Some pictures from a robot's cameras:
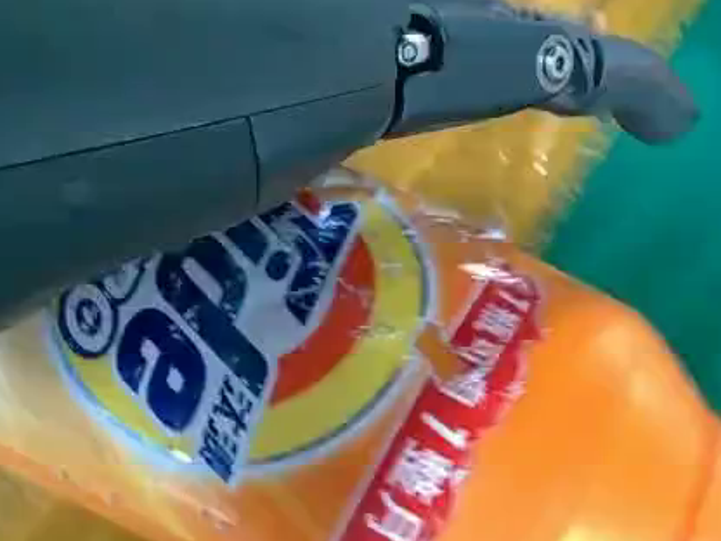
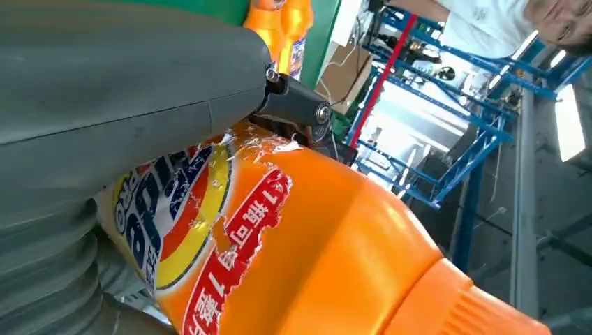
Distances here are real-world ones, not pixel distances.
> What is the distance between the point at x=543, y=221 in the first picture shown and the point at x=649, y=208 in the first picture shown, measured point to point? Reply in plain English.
approx 0.029 meters
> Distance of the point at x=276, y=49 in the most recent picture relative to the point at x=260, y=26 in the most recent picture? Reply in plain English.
I'd say 0.063 meters.
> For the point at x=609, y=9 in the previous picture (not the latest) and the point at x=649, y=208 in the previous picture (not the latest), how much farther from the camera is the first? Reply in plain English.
It's 0.041 meters deeper.
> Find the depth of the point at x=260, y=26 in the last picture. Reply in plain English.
About 0.450 meters.
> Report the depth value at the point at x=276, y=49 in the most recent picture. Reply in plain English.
Estimated at 0.508 meters.
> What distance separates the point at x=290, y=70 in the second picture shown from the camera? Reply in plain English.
0.601 meters or so.
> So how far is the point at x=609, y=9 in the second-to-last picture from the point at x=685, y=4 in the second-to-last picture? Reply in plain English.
My estimate is 0.025 meters.
